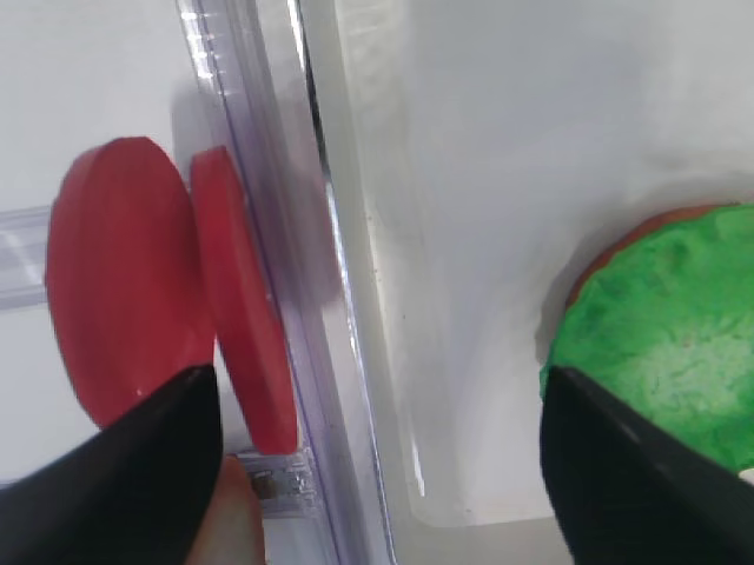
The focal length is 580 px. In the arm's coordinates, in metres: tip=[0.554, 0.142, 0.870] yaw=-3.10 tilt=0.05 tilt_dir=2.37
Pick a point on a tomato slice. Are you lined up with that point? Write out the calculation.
Tomato slice: pixel (247, 323)
Going straight down, the gripper lands at: (369, 238)
Error right in the image ≈ -0.027 m
Error up in the image ≈ 0.015 m, ignoring height (the point only appears below the landing spot because of the viewpoint)
Image right, in the arm's axes = (cos(yaw), sin(yaw)) = (cos(-3.10), sin(-3.10)) = (-0.999, -0.042)
Image up, in the arm's axes = (-sin(yaw), cos(yaw)) = (0.042, -0.999)
Move = error right · image right + error up · image up = -0.027 · (-0.999, -0.042) + 0.015 · (0.042, -0.999) = (0.028, -0.014) m
Target = tip + move = (0.554, 0.142) + (0.028, -0.014) = (0.582, 0.128) m
Length of the move = √(0.028² + (-0.014)²) = 0.031 m
Lined up (within 0.02 m)? 0.031 ≥ 0.02, so no
